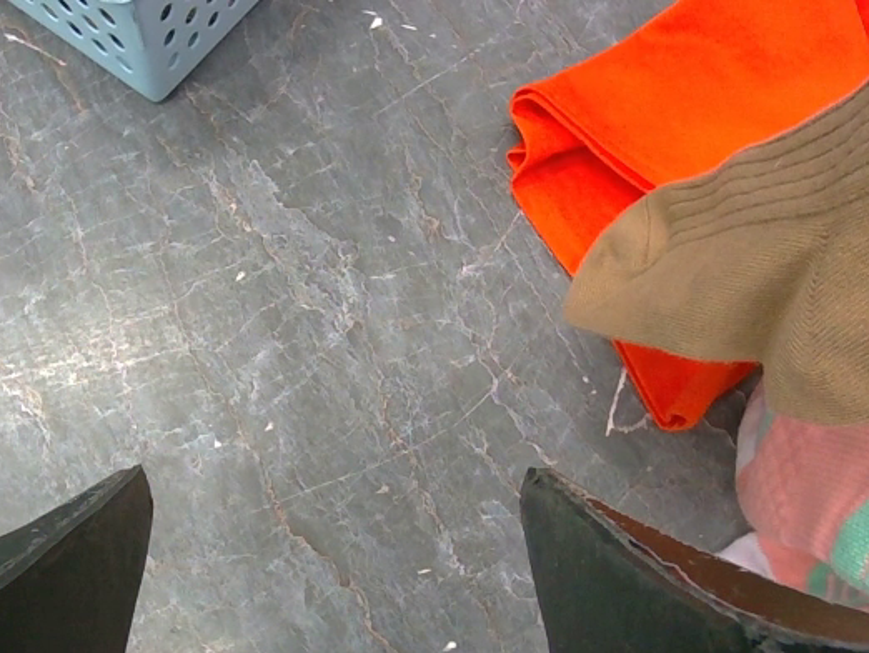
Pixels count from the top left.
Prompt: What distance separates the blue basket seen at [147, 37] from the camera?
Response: 0.293 m.

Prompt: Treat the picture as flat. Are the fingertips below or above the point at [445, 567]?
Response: Above.

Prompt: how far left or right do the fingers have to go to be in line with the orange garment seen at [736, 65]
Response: 0.194 m right.

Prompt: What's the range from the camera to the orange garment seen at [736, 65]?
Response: 0.348 m.

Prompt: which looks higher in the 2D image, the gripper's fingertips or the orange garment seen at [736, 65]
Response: The orange garment seen at [736, 65].

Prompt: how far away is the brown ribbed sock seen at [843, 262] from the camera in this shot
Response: 0.164 m.

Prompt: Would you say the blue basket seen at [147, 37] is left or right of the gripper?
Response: Left.

